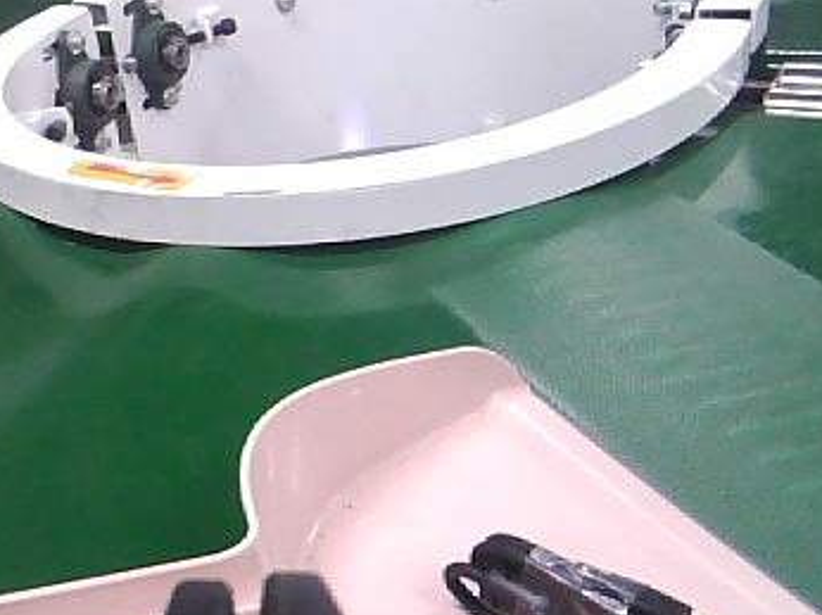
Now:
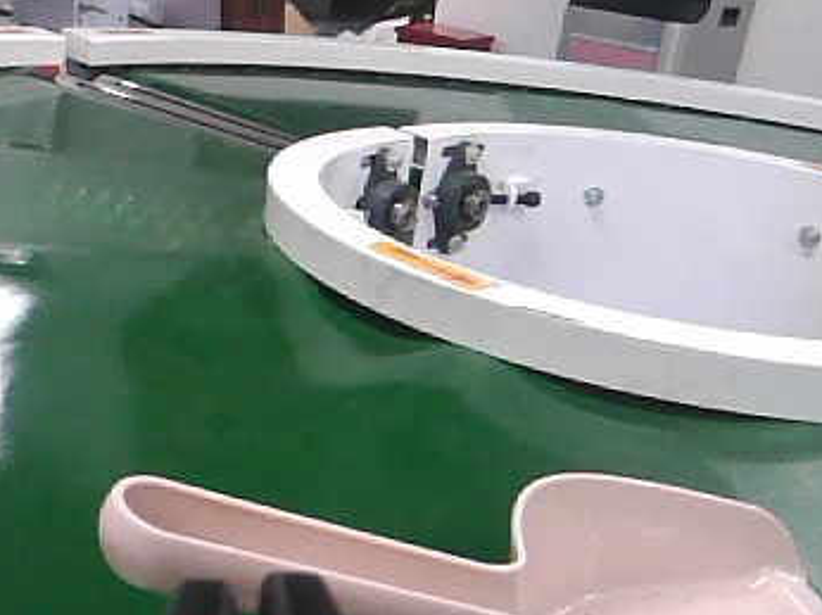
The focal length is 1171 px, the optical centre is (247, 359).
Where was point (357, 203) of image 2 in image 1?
[56, 98]
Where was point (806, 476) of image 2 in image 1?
[519, 271]
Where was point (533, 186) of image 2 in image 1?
[224, 13]
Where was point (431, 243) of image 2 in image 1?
[146, 104]
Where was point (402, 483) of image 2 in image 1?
[159, 424]
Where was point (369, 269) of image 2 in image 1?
[75, 196]
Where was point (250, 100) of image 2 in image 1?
out of view
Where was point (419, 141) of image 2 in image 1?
[96, 9]
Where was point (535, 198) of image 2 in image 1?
[230, 24]
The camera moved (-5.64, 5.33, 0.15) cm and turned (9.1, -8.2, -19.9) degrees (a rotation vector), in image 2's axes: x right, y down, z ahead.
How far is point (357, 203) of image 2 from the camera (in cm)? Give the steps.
In image 1: (56, 98)
Lens distortion: small
Without the rotation = (56, 98) rotated by (-9.1, 8.2, 19.9) degrees = (290, 267)
Shift in x = 290 - 357 = -67 px
Pixels from centre = 290 - 247 = 43 px
Depth = (focal length * move right - pixels from centre * move ahead) / shift = (1171 * (-5.64) - 43 * 0.15) / (-67) = (-6604.44 - 6.45) / (-67) = -6610.89 / (-67) = 98.7 cm
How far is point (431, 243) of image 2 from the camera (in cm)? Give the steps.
In image 1: (146, 104)
Lens distortion: small
Without the rotation = (146, 104) rotated by (-9.1, 8.2, 19.9) degrees = (371, 300)
Shift in x = 371 - 431 = -60 px
Pixels from centre = 371 - 247 = 124 px
Depth = (focal length * move right - pixels from centre * move ahead) / shift = (1171 * (-5.64) - 124 * 0.15) / (-60) = (-6604.44 - 18.6) / (-60) = -6623.04 / (-60) = 110.4 cm
